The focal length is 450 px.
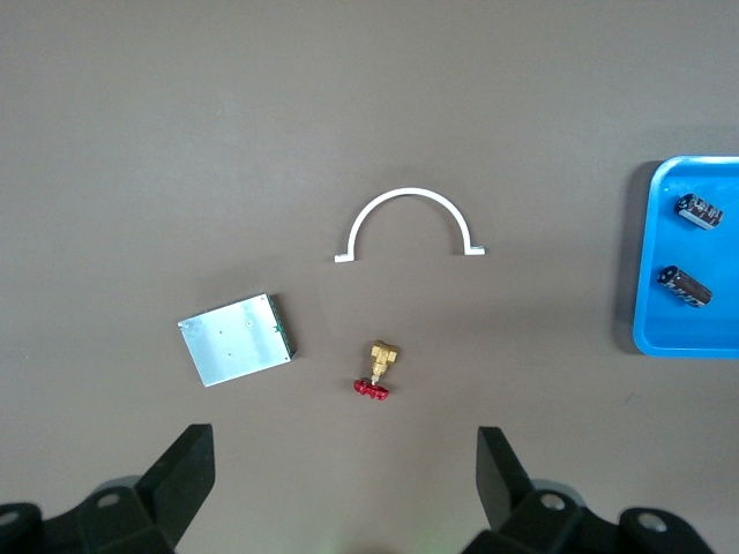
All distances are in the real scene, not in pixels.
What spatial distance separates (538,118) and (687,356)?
1.232ft

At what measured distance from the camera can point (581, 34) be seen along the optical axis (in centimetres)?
55.9

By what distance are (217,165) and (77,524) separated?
1.856 ft

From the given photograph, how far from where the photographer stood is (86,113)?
59.6 cm

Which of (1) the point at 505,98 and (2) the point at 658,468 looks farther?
(2) the point at 658,468

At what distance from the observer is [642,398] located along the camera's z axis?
0.639 metres

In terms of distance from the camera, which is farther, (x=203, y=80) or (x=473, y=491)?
(x=473, y=491)

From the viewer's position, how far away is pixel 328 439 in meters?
0.666

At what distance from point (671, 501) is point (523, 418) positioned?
263mm

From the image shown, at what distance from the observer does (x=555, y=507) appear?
102mm

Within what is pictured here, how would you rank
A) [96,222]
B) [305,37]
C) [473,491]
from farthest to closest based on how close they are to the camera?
[473,491] → [96,222] → [305,37]

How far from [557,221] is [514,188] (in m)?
0.073

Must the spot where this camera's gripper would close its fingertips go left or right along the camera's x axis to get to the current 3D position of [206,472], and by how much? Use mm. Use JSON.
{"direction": "left", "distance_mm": 45}

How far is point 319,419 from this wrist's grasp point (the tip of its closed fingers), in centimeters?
52.1

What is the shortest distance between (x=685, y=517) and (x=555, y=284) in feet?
1.372

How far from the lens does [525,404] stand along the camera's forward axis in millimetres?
647

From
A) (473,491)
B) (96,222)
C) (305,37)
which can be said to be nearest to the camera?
(305,37)

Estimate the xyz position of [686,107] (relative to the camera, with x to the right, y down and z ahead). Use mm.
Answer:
(403, -224, 570)

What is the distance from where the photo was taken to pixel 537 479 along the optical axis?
0.666 metres

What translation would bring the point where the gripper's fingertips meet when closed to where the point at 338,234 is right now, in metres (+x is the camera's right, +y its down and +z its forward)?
(-0.037, -0.127, 0.449)

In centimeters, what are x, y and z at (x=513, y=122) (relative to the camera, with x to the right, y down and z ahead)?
(18.2, -20.7, 58.0)

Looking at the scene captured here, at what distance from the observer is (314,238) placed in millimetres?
615

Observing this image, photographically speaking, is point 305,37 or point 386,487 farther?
point 386,487

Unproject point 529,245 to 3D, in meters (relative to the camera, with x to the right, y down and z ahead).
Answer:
(0.212, -0.050, 0.607)

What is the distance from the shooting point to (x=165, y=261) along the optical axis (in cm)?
62.8

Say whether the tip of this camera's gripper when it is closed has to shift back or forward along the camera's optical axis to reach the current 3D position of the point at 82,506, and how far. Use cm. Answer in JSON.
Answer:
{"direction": "back", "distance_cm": 6.1}

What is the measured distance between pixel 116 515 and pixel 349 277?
528mm
